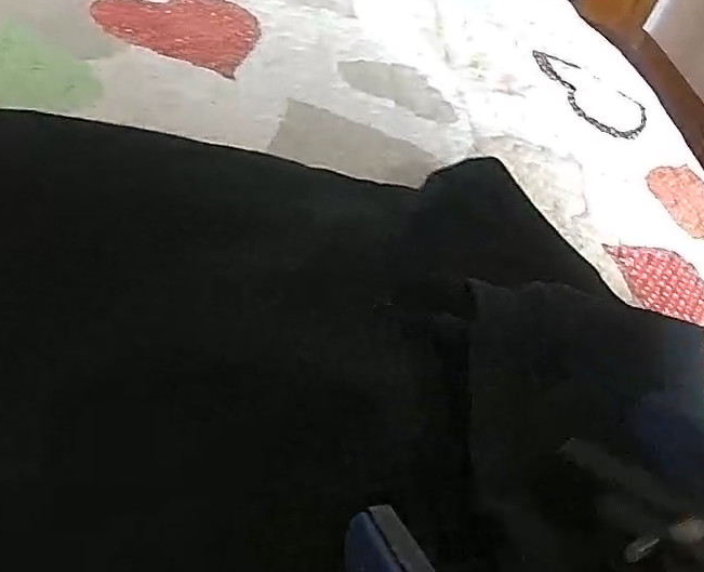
Which lies at a shorter distance from the camera: the spot at pixel (50, 389) or the spot at pixel (49, 568)? the spot at pixel (49, 568)
Which lies at a shorter distance from the camera: the spot at pixel (189, 536) or the spot at pixel (517, 119)? the spot at pixel (189, 536)
Which lies at a shorter distance from the camera: the spot at pixel (53, 467) or the spot at pixel (265, 501)? the spot at pixel (53, 467)
What's the depth of the spot at pixel (234, 560) in this frame? approx. 14.2 centimetres
